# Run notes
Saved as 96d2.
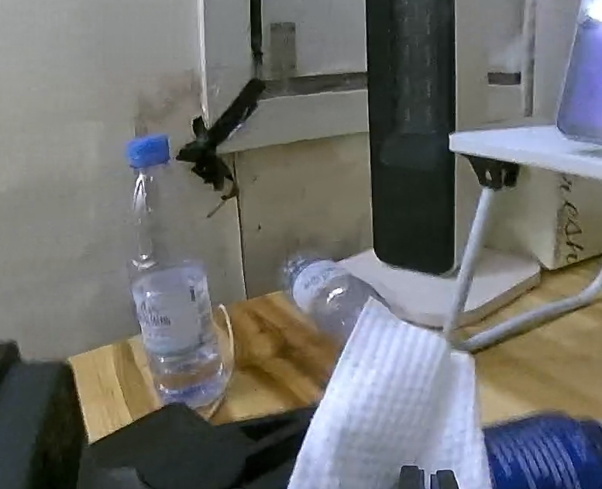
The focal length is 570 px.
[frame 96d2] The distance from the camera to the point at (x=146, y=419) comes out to 416 mm.
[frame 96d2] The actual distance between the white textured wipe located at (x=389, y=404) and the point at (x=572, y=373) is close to 371 mm.
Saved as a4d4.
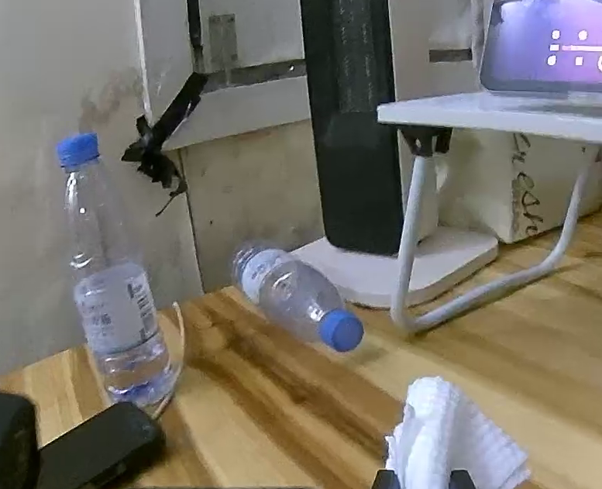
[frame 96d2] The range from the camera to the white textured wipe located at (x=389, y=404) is 132 mm.
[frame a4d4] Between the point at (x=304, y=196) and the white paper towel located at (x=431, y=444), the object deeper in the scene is the point at (x=304, y=196).
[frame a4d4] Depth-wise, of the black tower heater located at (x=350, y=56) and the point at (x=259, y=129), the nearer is the black tower heater located at (x=350, y=56).
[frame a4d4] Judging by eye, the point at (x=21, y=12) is 555 mm from the camera.
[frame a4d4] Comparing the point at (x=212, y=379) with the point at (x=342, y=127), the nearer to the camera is the point at (x=212, y=379).
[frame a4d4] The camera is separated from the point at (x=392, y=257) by 596 mm.
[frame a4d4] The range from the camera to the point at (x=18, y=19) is 556 mm.
